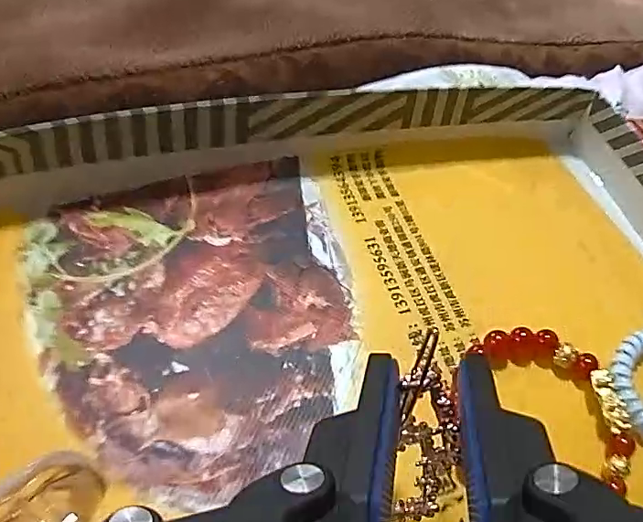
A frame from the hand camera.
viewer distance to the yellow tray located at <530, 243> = 22.5 centimetres
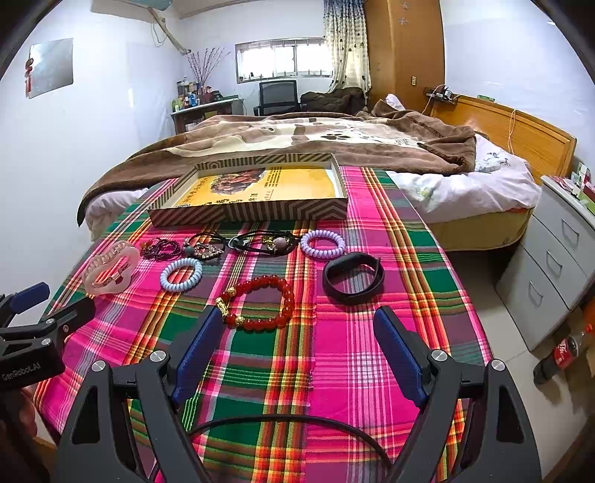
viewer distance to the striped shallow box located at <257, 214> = 32.2 centimetres
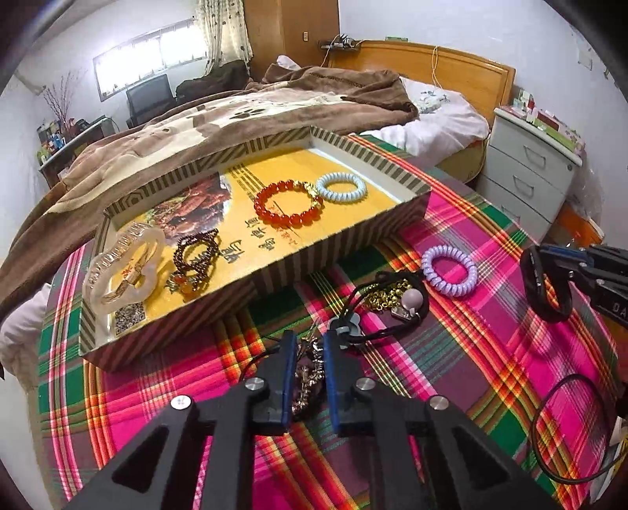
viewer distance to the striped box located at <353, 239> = 17.7 centimetres
